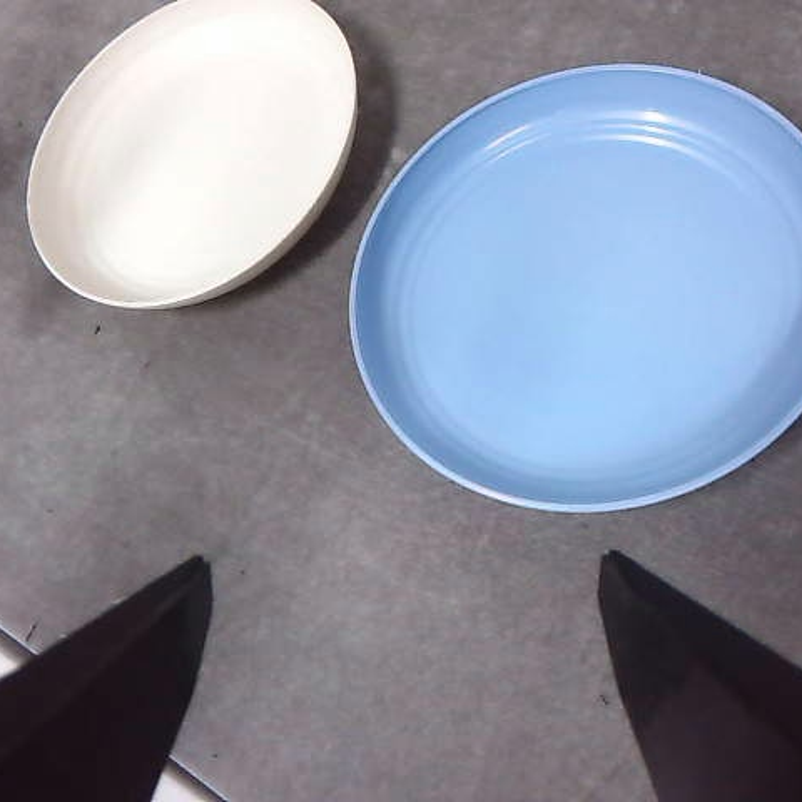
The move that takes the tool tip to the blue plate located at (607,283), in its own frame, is 9 centimeters right, 0 centimeters up and 22 centimeters forward.
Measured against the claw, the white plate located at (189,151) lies left.
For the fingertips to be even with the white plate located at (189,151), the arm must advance 35 centimeters.
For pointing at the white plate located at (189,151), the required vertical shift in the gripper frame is up.
